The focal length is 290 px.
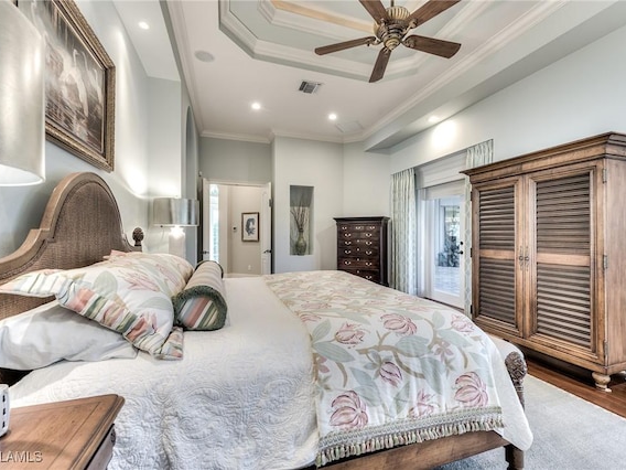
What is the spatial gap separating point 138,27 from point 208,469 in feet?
9.71

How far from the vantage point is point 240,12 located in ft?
8.80

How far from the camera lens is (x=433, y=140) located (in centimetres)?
427

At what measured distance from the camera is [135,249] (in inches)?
86.0

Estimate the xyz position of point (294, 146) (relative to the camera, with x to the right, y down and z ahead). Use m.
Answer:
(-0.33, -1.62, 5.32)

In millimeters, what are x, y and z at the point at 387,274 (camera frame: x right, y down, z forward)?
(1330, 697, 5143)

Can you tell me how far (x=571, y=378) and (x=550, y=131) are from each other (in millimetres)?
2229

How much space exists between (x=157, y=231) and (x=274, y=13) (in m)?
2.43

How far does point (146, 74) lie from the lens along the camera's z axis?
2960mm

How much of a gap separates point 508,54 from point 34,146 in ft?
11.9

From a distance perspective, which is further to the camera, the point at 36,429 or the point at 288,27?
the point at 288,27

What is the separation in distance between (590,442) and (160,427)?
2155mm

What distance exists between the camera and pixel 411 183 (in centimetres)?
478

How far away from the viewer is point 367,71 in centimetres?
348

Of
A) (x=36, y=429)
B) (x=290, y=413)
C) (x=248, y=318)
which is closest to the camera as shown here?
(x=36, y=429)

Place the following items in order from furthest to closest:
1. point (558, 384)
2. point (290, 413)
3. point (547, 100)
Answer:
point (547, 100)
point (558, 384)
point (290, 413)

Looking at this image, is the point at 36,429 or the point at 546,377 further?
the point at 546,377

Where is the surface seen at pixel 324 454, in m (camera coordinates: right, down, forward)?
(0.04, 0.78, 1.03)

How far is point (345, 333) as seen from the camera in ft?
3.95

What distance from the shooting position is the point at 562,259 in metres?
2.32

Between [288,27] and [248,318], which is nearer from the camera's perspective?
[248,318]

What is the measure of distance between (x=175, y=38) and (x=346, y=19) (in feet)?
5.34

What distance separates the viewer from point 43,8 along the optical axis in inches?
49.6
